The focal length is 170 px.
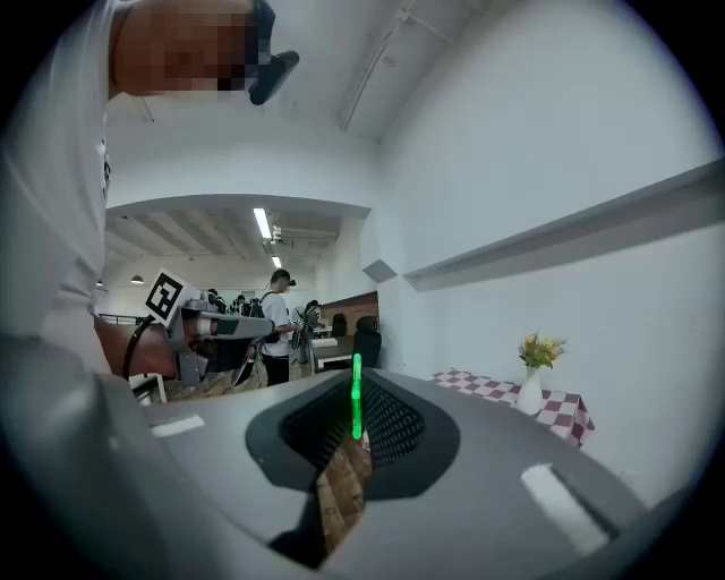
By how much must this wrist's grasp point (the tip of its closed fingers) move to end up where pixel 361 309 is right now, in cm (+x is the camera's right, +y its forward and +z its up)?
(-1.1, 268.5, -31.9)

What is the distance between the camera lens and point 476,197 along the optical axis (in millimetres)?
737

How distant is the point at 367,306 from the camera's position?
8.493 ft

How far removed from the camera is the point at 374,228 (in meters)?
1.458

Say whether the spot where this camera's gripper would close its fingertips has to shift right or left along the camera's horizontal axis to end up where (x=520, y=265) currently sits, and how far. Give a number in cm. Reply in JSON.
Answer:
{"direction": "right", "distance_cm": 79.6}

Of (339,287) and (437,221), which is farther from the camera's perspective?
(339,287)

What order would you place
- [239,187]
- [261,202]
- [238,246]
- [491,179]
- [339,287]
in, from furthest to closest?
[238,246] > [339,287] > [261,202] > [239,187] > [491,179]

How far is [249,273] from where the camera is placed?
546.0 cm

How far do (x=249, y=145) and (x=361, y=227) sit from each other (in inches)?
55.66

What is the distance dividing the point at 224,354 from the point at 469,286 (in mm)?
1173

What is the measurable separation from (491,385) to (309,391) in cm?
106.7

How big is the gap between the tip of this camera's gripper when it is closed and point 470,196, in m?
1.032

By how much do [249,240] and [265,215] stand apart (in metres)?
2.714

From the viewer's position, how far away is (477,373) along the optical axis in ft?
2.903

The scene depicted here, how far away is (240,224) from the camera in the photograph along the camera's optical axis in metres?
3.709

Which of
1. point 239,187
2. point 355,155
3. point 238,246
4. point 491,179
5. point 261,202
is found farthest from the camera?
point 238,246

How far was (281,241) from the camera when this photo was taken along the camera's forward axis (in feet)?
12.108

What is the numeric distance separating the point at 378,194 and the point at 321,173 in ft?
1.926

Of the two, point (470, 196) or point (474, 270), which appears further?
point (474, 270)

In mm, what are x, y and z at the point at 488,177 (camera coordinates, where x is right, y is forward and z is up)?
(623, 650, 545)

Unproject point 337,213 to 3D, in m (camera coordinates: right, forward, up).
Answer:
(-0.258, 1.612, 0.731)

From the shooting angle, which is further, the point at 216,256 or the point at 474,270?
the point at 216,256

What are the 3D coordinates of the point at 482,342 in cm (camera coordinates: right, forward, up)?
(71.2, 88.0, -33.2)

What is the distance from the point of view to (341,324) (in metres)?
3.564

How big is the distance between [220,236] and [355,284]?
14.723ft

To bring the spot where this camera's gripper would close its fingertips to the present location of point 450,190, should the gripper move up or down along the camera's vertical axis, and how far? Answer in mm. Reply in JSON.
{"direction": "up", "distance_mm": 635}

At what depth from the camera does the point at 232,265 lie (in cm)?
527.0
